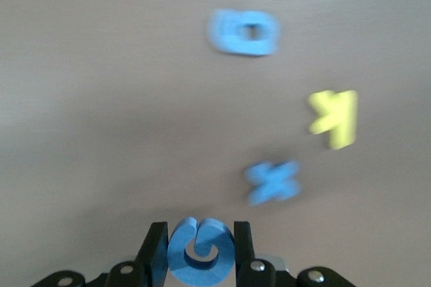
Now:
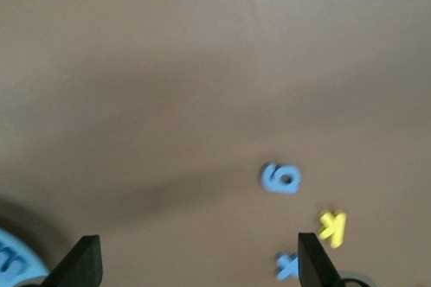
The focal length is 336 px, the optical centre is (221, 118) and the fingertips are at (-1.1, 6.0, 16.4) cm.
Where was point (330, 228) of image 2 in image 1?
[329, 117]
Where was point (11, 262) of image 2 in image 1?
out of view
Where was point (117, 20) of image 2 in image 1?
out of view
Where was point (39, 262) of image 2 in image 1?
out of view
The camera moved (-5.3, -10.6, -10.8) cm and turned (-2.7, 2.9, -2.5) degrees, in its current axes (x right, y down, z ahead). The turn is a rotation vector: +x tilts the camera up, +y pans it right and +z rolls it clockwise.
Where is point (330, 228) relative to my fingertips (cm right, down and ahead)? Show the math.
Same point in image 1: (329, 117)
Lens distortion: small
Without the rotation = (329, 117) rotated by (2.7, -2.9, 2.5) degrees = (311, 106)
Parallax in y = 106 - 228 = -122 px
Pixels from centre = 106 - 118 = -12 px
Depth = (focal length * move down - pixels from centre * move ahead) / parallax = (336 * (-10.6) - (-12) * (-10.8)) / (-122) = (-3561.6 - 129.6) / (-122) = -3691.2 / (-122) = 30.3 cm
Right of the camera = (x - centre x) * depth / focal length = (330 - 221) * 30.3 / 336 = 9.8 cm
Down from the camera = (y - centre y) * depth / focal length = (228 - 118) * 30.3 / 336 = 9.9 cm
From the fingertips = (right, down, depth) - fingertips = (9.8, 9.9, 30.3) - (-1.1, 6.0, 16.4) = (10.9, 3.9, 13.9) cm
Between the fingers? no
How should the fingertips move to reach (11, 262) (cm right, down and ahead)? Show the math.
Same point in image 1: out of view, so can't triangulate
Estimated depth ≈ 28.6 cm
Right of the camera ≈ -18.1 cm
Down from the camera ≈ 12.5 cm
From the fingertips = (right, down, depth) - fingertips = (-18.1, 12.5, 28.6) - (-1.1, 6.0, 16.4) = (-17.0, 6.5, 12.2) cm
Between the fingers? no
